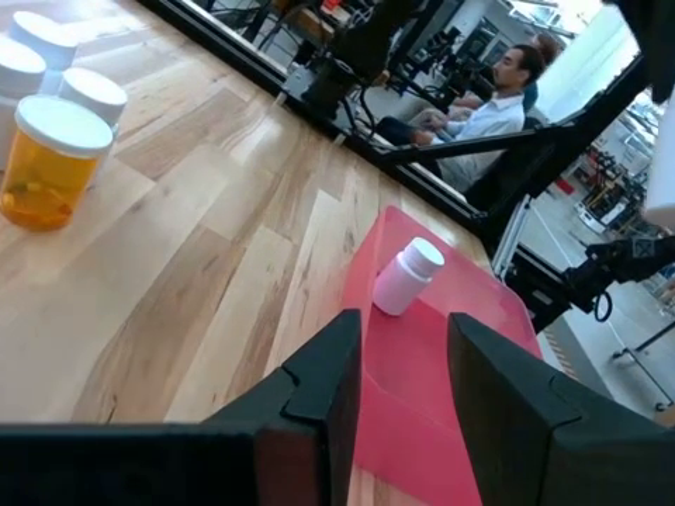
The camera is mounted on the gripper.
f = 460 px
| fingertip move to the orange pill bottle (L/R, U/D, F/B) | left 17.4 centimeters, up 3.4 centimeters, forward 15.2 centimeters |
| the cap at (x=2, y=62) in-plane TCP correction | left 21.1 centimeters, up 7.1 centimeters |
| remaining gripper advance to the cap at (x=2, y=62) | 17.0 centimeters |
